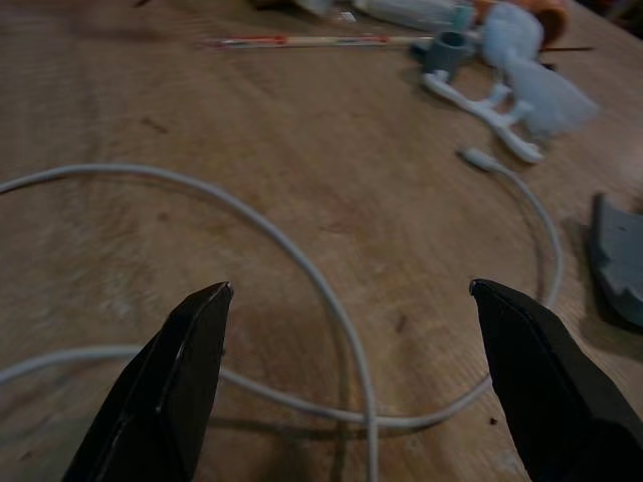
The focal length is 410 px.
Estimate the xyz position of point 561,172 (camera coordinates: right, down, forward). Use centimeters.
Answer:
(15.2, -4.1, 26.0)

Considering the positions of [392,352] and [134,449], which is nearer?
[134,449]

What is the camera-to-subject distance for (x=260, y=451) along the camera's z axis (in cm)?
13.4

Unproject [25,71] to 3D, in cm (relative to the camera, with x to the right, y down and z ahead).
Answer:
(-17.3, -9.6, 24.0)

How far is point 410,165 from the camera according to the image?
243 millimetres

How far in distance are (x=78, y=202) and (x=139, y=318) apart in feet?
0.227

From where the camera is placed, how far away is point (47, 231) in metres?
0.174

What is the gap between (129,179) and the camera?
20.0 centimetres

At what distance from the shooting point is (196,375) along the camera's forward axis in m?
0.081

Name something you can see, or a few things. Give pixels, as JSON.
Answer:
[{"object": "looped white cable", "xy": [302, 260]}]

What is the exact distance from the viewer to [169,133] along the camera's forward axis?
227 mm

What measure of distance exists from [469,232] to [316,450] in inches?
5.26

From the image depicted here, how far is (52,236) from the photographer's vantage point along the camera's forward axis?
0.172m

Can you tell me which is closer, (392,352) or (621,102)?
(392,352)

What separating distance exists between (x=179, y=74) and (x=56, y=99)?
0.072 m

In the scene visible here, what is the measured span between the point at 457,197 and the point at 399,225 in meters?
0.045

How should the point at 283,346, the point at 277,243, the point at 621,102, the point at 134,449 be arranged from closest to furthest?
the point at 134,449 → the point at 283,346 → the point at 277,243 → the point at 621,102

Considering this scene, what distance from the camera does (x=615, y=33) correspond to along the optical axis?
1.403 feet
